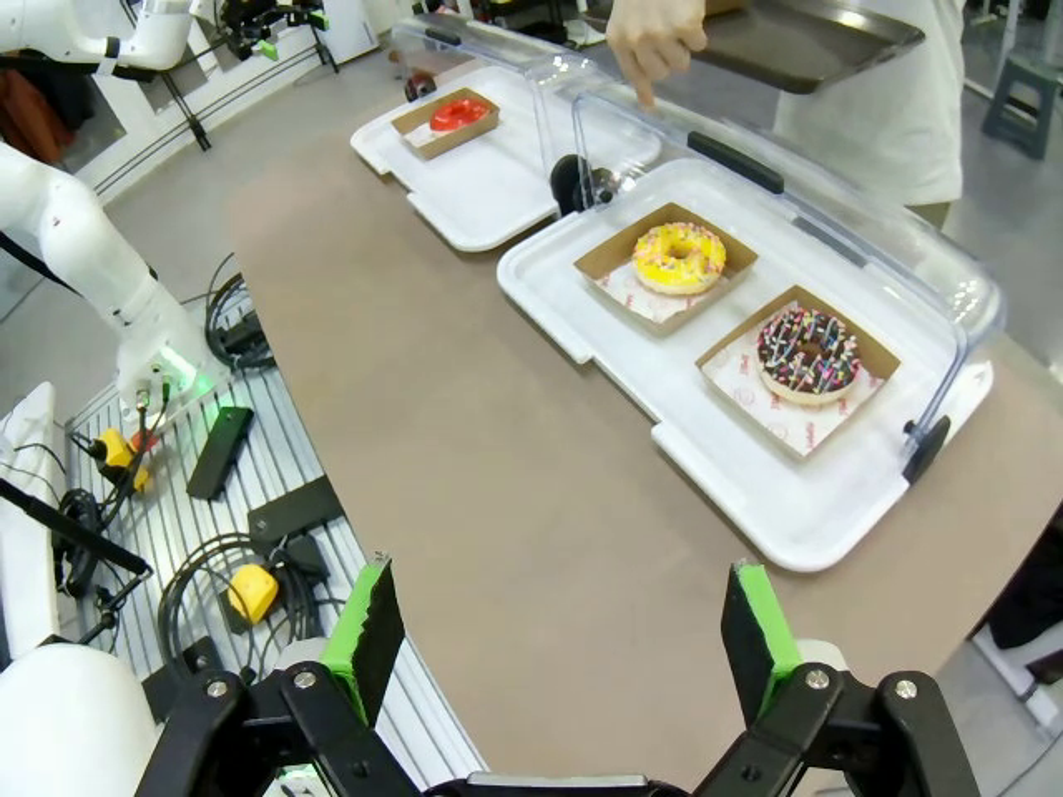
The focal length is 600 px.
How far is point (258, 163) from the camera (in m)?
2.946
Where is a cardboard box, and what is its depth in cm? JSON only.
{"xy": [799, 427], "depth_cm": 47.7}
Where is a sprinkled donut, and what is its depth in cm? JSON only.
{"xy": [809, 361], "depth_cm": 47.3}
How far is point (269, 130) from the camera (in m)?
3.182
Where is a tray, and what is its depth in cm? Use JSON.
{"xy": [806, 510], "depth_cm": 43.8}
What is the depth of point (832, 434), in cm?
46.8
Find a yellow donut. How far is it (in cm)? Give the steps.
Position in the image: (681, 258)
Endpoints: (633, 259), (724, 259)
Size in the image = 724 - 633 = 91 px
Real size ~ 9.2 cm
Distance from the camera = focal length * real size / size in the image = 600 * 9.2 / 91 = 60.7 cm
